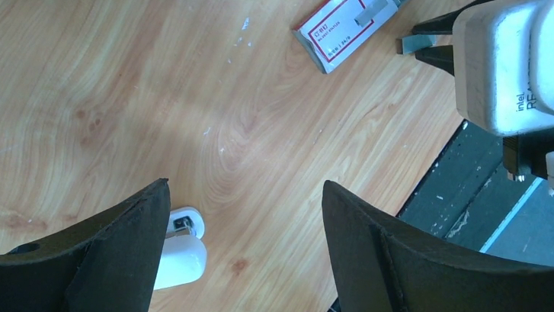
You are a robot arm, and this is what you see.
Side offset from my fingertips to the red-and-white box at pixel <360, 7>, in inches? Right 3.1 inches
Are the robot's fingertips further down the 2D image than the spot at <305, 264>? No
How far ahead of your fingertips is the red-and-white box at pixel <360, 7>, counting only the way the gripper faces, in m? 0.136 meters
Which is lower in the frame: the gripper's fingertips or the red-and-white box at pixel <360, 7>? The gripper's fingertips
